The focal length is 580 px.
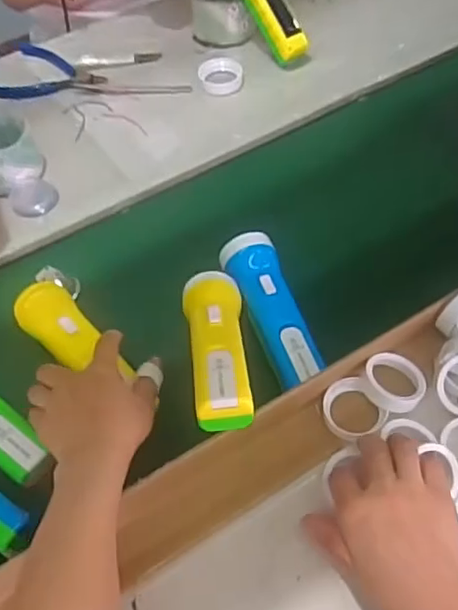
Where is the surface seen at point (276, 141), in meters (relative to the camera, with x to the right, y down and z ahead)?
(0.058, -0.189, 0.710)

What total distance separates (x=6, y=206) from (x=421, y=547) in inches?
21.11

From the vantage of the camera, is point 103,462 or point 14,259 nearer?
point 103,462

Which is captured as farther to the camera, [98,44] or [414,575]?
[98,44]

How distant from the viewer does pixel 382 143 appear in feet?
2.23

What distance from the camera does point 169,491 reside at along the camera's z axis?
0.45m

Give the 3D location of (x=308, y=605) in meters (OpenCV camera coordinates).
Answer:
(0.058, 0.220, 0.399)

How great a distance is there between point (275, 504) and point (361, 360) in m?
0.14

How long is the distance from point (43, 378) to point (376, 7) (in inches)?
26.36

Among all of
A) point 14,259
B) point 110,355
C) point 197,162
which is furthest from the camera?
point 197,162

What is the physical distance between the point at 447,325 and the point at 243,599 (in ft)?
0.93

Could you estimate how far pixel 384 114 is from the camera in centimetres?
70.9

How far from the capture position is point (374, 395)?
46.8 cm

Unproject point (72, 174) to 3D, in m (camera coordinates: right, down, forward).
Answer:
(-0.173, -0.142, 0.680)

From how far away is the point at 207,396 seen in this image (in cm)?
42.1

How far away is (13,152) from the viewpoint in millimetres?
650

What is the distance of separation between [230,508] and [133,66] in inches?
22.95

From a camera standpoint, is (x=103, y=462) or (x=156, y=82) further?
(x=156, y=82)

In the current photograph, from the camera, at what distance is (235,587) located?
40.7cm

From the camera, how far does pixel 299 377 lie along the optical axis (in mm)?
487

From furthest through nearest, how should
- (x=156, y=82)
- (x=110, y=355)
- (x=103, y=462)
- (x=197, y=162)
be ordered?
(x=156, y=82) → (x=197, y=162) → (x=110, y=355) → (x=103, y=462)

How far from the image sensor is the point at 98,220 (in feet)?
2.13

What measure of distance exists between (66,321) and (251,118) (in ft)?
1.15
